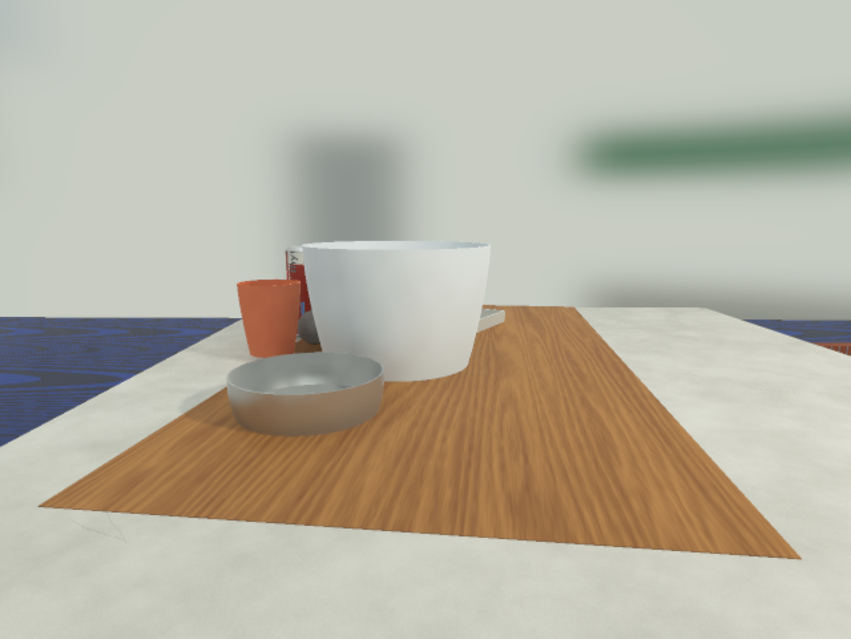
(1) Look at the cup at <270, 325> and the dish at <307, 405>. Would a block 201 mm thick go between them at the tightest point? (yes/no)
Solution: no
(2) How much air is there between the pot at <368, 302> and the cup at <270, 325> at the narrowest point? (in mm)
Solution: 23 mm
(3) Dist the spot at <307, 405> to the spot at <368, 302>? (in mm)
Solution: 131 mm
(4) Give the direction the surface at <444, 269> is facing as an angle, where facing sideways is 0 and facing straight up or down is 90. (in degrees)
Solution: 5°
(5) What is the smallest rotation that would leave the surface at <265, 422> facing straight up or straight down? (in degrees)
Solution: 78°
